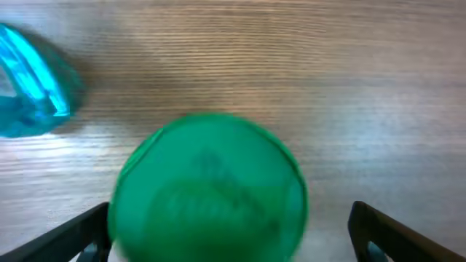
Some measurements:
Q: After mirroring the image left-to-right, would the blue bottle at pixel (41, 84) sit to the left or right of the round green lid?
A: Right.
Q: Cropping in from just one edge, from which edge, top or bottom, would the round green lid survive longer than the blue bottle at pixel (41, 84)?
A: Top.
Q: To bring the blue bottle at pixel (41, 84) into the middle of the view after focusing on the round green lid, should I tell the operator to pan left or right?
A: Left.
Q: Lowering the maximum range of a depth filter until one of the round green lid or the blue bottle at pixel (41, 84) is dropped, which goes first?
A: The blue bottle.
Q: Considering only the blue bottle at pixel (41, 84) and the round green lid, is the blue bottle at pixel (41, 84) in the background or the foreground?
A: The background.
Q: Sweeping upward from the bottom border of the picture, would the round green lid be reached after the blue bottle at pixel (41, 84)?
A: No.
